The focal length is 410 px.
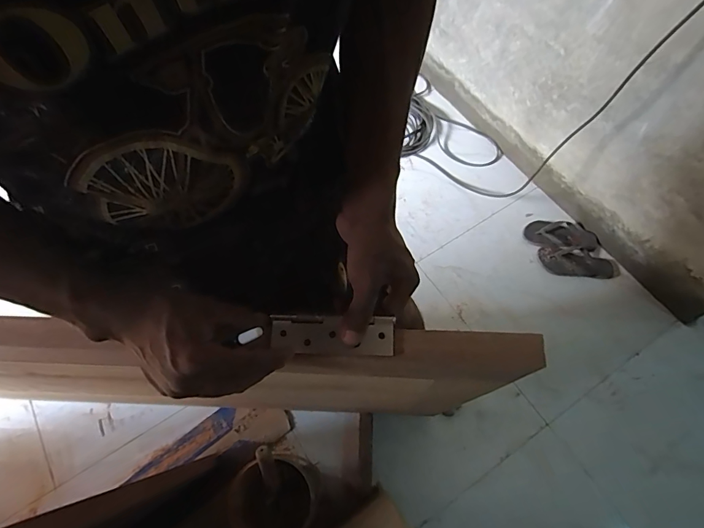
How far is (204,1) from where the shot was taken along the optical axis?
20.0cm

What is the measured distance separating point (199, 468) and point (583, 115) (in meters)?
1.40

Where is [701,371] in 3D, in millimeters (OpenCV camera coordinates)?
(980, 300, 1152)

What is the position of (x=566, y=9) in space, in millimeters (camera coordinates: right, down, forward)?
(539, -640, 1035)

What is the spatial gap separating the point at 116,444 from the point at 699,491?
59.72 inches

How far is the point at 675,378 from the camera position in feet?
3.78

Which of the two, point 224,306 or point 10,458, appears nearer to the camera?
point 224,306

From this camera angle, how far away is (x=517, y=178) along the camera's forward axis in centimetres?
144.1

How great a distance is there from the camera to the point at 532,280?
1.28 m

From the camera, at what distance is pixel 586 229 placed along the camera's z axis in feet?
4.39

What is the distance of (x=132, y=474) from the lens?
42.58 inches

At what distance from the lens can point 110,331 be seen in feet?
1.19

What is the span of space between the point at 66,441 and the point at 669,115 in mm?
1726

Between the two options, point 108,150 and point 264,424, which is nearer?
point 108,150

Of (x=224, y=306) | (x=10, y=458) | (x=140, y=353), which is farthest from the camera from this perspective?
(x=10, y=458)

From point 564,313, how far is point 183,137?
1.24 m

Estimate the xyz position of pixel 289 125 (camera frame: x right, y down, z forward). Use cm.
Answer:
(-4.7, -10.3, 30.6)

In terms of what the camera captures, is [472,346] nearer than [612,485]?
Yes

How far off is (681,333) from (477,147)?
861mm

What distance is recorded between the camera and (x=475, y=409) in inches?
44.99

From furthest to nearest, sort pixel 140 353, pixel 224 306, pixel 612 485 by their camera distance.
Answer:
pixel 612 485
pixel 224 306
pixel 140 353

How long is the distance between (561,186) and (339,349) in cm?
121.7

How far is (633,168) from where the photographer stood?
1.07 metres
